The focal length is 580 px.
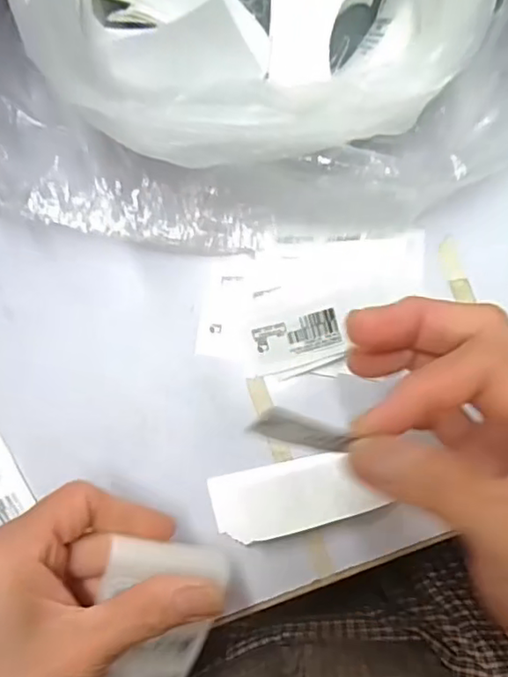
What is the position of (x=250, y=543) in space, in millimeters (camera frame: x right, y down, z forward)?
(-2, 110, 292)

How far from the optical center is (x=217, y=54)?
24.7 centimetres

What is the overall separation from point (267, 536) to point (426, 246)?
169 millimetres

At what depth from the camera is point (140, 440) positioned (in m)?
0.311

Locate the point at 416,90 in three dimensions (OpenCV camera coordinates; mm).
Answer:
(64, -90, 255)

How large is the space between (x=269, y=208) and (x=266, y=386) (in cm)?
8.6

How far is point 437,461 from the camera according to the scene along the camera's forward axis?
17.6cm

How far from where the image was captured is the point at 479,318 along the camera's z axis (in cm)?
20.9

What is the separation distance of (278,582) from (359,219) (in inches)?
7.60

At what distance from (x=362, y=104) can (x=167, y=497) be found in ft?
0.663

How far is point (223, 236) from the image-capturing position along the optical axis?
311 millimetres

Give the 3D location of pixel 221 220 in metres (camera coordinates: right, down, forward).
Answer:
(-0.014, -0.051, 0.309)

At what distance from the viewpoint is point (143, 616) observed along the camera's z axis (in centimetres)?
19.1

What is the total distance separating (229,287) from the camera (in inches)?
12.40

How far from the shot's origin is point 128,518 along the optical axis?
0.236 metres

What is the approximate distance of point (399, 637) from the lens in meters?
0.362

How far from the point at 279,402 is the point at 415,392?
136mm

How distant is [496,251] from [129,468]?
22.5 centimetres
